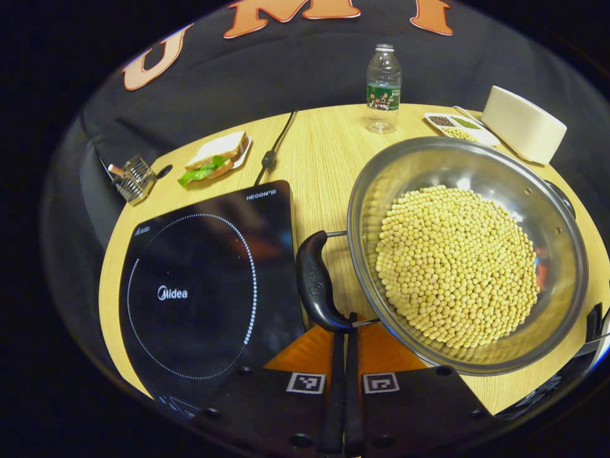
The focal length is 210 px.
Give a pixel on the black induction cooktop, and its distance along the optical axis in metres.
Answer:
[204,286], 0.148 metres

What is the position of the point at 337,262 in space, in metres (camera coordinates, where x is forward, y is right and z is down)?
(0.180, 0.029, 0.035)

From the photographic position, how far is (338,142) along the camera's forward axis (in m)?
0.295

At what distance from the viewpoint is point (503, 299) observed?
0.101 metres

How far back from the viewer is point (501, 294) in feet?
0.343

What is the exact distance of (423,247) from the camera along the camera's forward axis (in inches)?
6.05

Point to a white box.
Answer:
(522, 124)

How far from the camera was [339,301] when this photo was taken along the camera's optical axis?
6.25 inches

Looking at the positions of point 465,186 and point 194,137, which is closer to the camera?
point 465,186

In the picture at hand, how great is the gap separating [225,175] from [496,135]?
0.554 meters

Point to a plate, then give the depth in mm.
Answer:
(243,156), 307 mm

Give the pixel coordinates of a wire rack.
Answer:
(133, 178)

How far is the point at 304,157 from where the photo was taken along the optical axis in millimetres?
287

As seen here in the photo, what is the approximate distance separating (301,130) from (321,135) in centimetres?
5.4

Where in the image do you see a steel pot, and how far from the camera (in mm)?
(478, 166), 156 mm

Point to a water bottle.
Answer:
(383, 89)

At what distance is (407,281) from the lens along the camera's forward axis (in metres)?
0.142

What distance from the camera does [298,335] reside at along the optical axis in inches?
4.52

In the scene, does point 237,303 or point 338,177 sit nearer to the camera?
point 237,303

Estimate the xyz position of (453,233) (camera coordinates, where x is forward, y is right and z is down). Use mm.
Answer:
(153, 140, 5)

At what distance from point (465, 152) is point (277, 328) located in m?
0.261

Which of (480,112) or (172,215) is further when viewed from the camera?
(480,112)

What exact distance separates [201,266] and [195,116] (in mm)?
533
